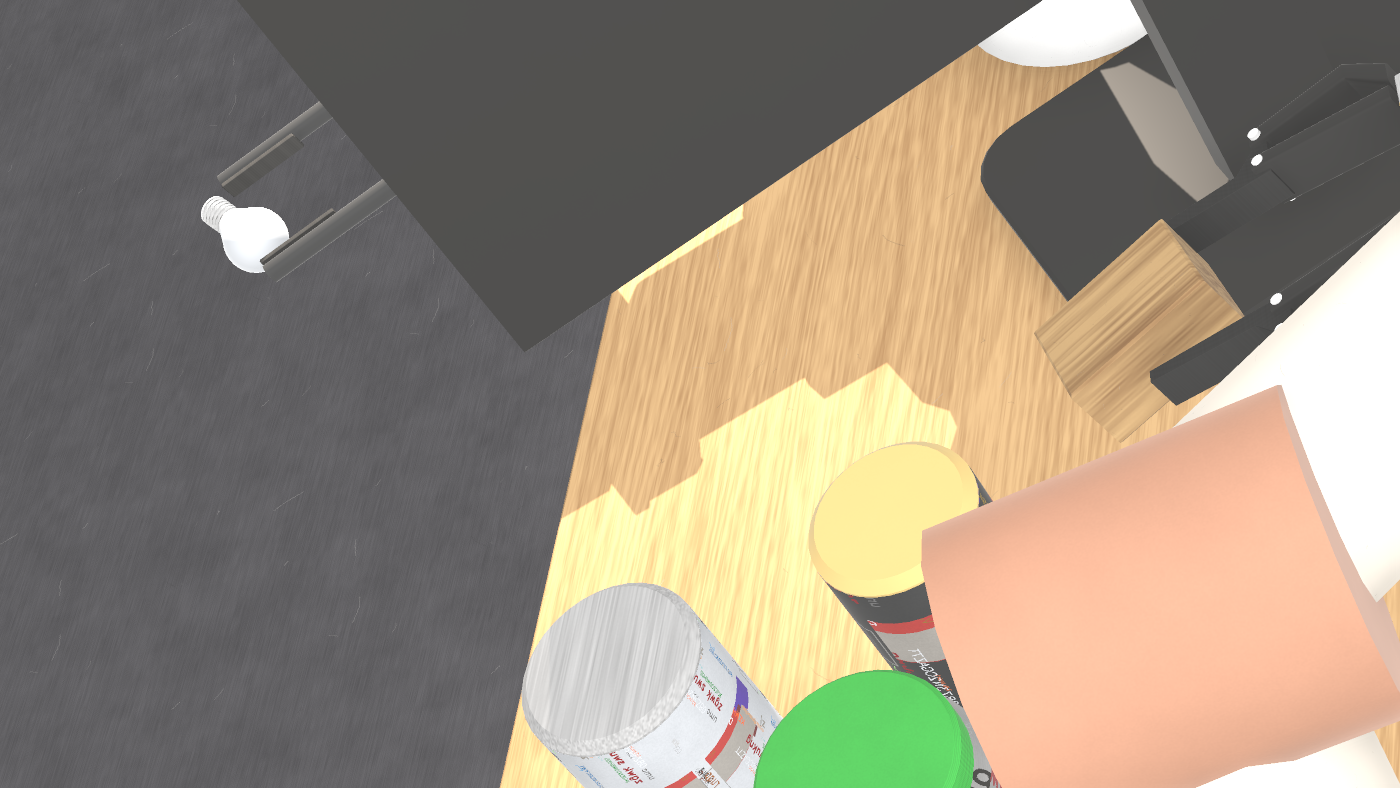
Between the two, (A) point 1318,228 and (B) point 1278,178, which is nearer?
(B) point 1278,178

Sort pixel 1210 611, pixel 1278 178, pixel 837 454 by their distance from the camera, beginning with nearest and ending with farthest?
pixel 1210 611
pixel 1278 178
pixel 837 454

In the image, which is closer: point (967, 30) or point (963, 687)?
point (963, 687)

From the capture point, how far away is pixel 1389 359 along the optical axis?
0.86 metres

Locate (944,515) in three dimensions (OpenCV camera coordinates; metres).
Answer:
(0.086, 0.043, 1.119)

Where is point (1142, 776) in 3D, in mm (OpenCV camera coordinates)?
(117, 101, 841)

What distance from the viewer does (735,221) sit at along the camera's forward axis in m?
1.44

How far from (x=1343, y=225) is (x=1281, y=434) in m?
0.45

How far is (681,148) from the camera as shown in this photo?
1.21m

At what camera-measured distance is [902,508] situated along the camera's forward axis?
113.0cm

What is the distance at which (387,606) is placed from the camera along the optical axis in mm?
2685

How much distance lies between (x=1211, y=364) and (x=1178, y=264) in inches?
1.69

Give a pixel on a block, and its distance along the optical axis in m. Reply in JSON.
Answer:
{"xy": [1134, 327], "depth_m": 1.111}

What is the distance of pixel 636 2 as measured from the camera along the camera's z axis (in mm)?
1162

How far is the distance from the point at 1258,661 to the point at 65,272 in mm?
2480

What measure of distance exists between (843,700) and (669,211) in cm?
23.3

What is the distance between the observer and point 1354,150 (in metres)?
1.11

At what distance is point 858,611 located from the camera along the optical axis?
44.66 inches
